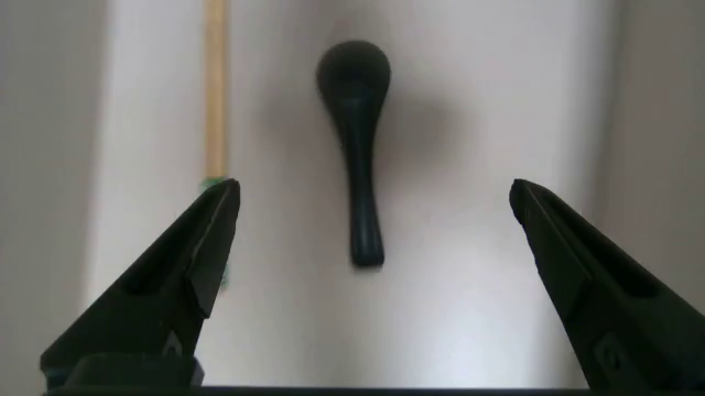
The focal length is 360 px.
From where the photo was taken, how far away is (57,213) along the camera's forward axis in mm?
222

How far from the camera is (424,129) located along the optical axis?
0.738ft

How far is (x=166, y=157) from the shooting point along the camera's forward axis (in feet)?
0.816

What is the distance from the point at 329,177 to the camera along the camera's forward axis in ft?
0.784

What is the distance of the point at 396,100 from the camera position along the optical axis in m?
0.227

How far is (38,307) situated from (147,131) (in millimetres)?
127

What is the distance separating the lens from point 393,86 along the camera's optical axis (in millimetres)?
225

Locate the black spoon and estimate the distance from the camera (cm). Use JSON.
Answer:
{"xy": [355, 143], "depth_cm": 22.5}

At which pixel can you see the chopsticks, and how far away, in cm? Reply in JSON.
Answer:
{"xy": [216, 99], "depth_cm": 24.4}

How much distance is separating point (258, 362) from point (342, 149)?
14.8 cm

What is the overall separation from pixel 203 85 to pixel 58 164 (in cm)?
10.0

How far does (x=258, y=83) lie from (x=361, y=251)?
12.9 centimetres

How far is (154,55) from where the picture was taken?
0.244 metres

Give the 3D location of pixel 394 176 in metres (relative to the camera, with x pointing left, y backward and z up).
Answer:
(-0.029, -0.229, 0.014)

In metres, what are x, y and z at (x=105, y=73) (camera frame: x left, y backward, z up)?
(0.167, -0.242, 0.086)

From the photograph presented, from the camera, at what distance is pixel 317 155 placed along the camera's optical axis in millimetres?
239
